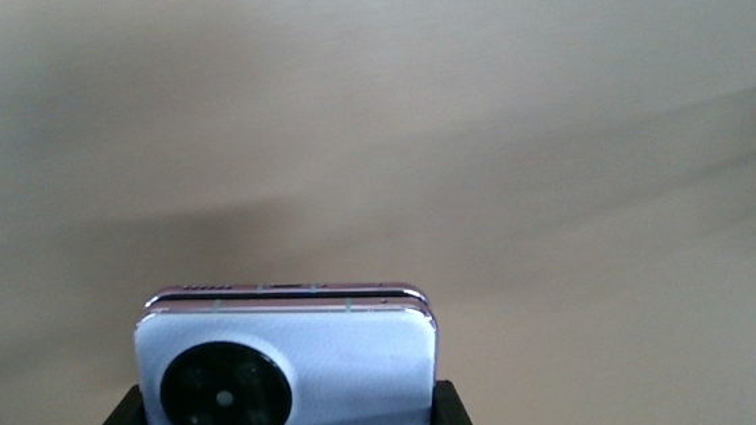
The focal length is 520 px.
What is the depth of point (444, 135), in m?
0.240
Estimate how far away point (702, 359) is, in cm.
31.0
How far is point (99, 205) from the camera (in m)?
0.229
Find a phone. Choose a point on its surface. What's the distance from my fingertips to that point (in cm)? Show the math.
Where the fingertips would meet: at (292, 397), depth ~ 16.4 cm
Phone: at (286, 393), depth ~ 12.6 cm
Forward = object depth - fingertip depth = 12.6 - 16.4 = -3.8 cm
Right of the fingertips ~ 0.1 cm
Down from the fingertips ~ -1.5 cm
Total distance = sqrt(forward**2 + right**2 + down**2) = sqrt((-3.8)**2 + 0.1**2 + (-1.5)**2) = 4.1 cm
